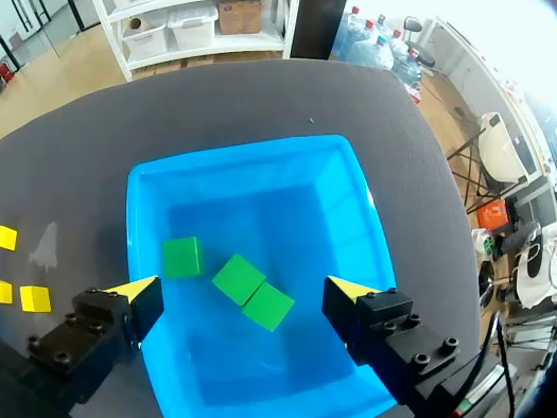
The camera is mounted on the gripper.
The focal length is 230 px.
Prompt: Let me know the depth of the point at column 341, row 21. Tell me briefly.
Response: The depth is 40.9 inches.

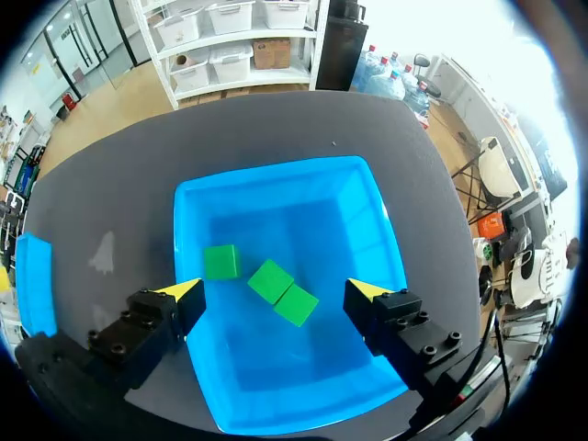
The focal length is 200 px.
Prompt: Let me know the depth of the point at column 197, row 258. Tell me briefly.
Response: The depth is 6.3 inches.

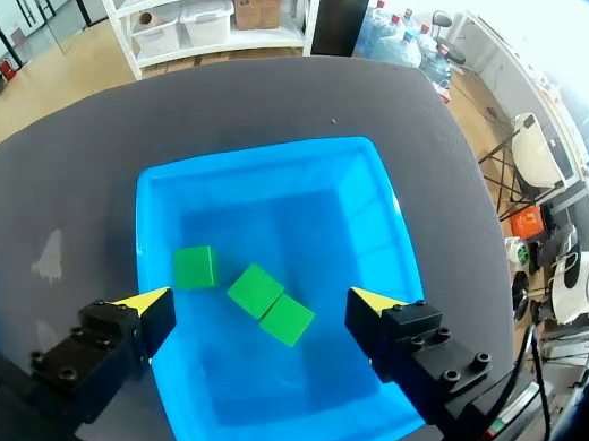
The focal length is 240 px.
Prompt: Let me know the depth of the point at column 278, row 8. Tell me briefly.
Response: The depth is 39.0 inches.

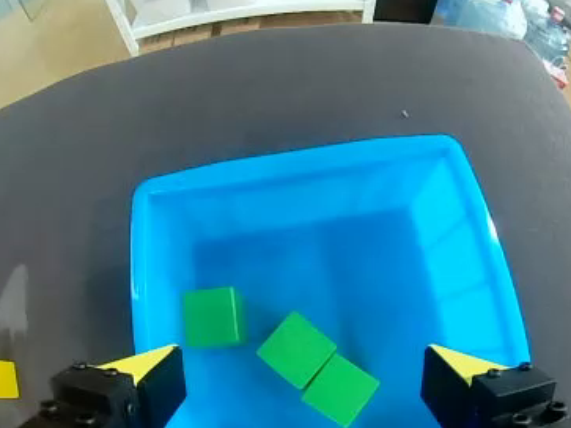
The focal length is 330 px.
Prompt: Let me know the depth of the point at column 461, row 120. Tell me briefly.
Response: The depth is 9.7 inches.

